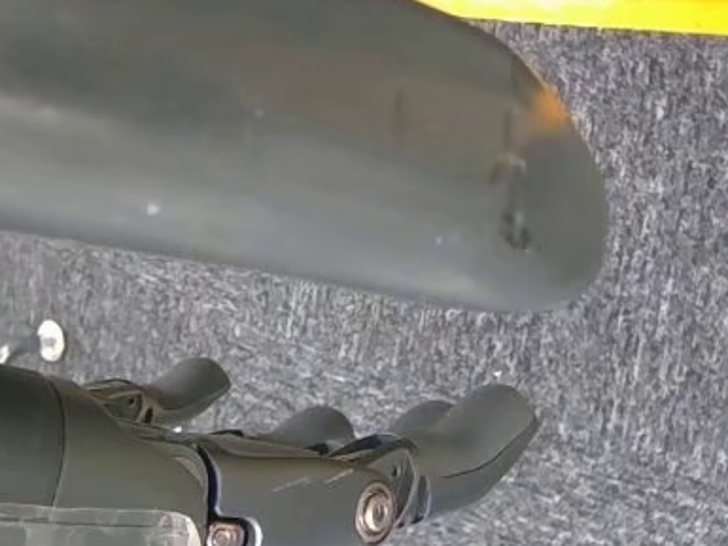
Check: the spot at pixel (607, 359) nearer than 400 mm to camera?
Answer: no
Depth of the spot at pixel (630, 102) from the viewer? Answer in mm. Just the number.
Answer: 562
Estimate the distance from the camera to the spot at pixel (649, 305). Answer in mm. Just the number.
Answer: 566
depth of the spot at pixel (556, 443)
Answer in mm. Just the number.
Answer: 609
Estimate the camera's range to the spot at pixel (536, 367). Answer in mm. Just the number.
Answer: 614
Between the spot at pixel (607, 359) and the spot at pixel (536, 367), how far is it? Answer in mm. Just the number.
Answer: 53
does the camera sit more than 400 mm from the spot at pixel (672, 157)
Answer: yes
